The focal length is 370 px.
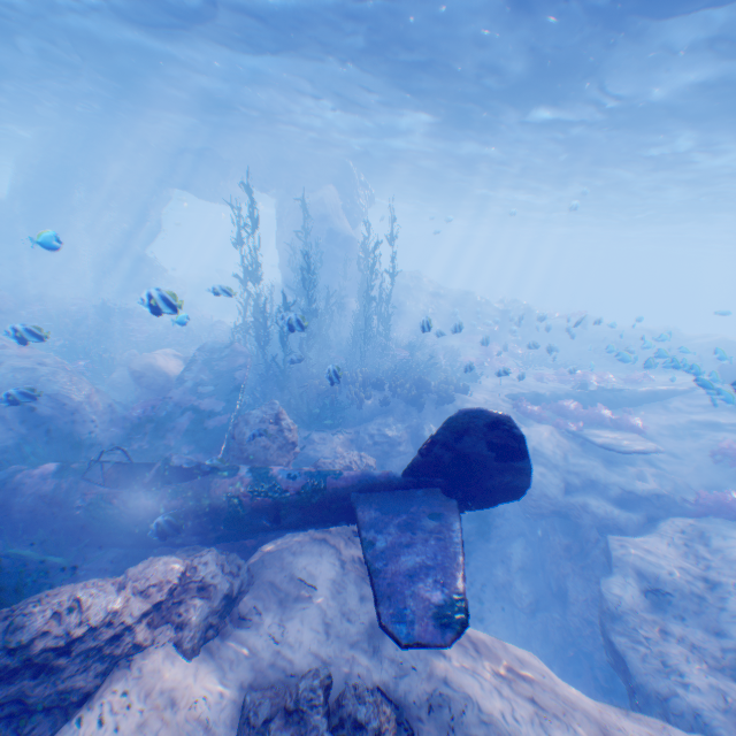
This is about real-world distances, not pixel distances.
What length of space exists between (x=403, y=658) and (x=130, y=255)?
3214 centimetres

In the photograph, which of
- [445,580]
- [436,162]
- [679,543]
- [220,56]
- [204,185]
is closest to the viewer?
[445,580]

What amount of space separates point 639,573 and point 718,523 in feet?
12.5

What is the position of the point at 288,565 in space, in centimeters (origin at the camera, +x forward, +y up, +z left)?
(618, -331, 134)

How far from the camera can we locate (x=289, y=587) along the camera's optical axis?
5875mm

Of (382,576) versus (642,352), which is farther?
(642,352)

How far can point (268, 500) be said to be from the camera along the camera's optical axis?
6.13 m

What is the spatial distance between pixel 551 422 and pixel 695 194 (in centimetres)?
2535

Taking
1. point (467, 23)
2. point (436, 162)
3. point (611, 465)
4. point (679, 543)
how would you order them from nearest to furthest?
point (679, 543) < point (467, 23) < point (611, 465) < point (436, 162)

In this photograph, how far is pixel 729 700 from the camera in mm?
6102

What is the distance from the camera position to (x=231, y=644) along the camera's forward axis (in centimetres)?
496

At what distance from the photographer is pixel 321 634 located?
201 inches

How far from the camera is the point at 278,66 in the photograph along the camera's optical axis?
14.3 meters

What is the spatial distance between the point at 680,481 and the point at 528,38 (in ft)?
48.9

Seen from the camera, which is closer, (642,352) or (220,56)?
(220,56)

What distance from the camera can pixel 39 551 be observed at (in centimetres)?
648

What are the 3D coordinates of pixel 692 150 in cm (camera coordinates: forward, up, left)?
(1886, 1117, -1665)

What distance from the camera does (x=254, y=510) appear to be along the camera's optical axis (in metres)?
6.17

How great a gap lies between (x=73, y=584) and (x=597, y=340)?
31.0 meters

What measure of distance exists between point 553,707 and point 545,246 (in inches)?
3339

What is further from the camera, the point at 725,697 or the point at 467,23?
the point at 467,23

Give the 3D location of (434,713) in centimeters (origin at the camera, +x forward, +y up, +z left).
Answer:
(421, -396, -76)

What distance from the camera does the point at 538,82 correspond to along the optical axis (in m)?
13.8
